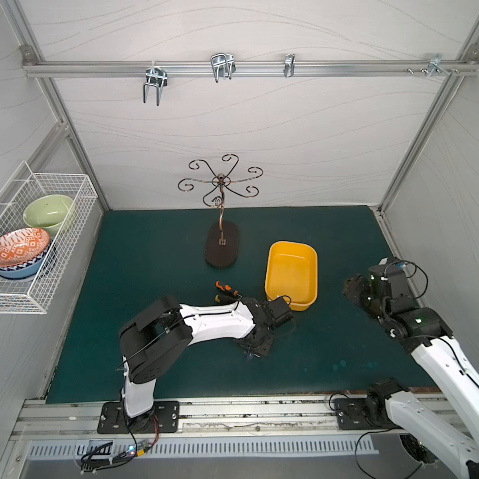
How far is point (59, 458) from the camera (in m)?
0.705
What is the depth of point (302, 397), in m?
0.788
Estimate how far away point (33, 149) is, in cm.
82.8
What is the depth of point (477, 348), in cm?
81.0
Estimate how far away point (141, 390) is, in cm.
55.3
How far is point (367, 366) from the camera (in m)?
0.834
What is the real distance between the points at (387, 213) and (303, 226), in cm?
39.1
